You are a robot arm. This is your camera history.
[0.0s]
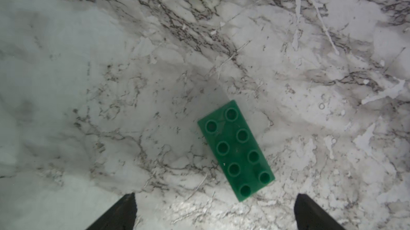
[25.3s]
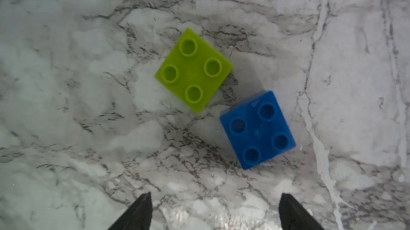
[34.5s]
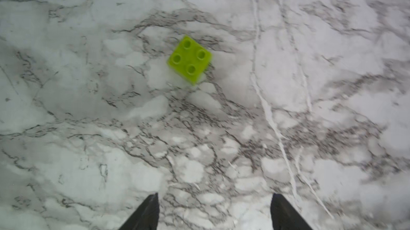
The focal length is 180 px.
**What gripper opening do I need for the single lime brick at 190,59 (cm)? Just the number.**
3.3

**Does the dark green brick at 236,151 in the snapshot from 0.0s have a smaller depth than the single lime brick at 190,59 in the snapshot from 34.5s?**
Yes

